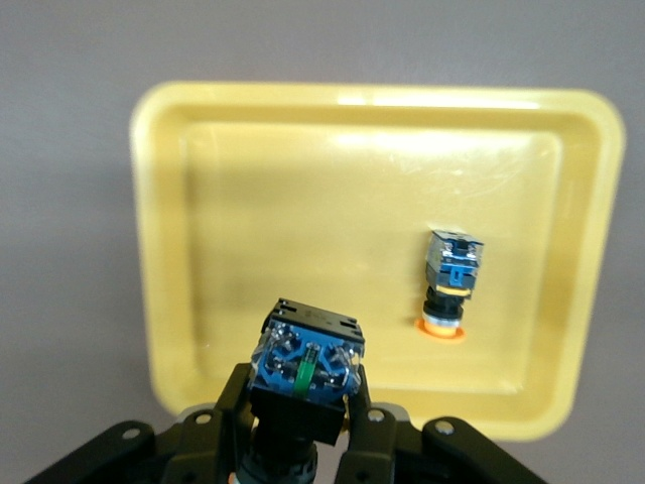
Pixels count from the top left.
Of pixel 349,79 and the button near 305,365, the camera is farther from pixel 349,79.
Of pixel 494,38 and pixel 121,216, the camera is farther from pixel 121,216.
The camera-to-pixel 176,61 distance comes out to twenty-eight centimetres.
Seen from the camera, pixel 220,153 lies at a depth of thirty centimetres.
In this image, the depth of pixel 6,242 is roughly thirty-two centimetres.
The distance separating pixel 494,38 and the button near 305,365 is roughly twenty-six centimetres.
